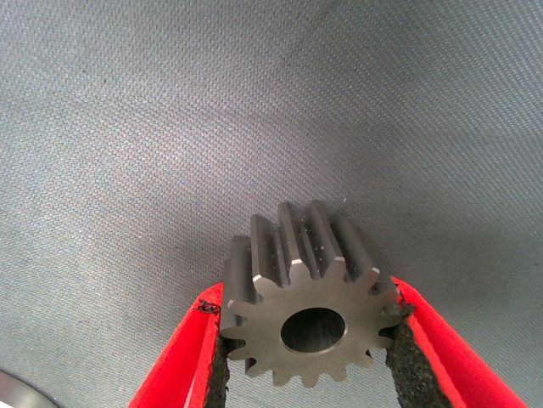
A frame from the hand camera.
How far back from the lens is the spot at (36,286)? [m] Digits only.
0.095

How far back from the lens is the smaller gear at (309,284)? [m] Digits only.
0.069

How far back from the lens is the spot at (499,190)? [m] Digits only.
0.099

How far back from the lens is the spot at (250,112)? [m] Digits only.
0.081

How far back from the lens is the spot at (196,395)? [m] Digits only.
0.059

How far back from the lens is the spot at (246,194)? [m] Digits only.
0.090

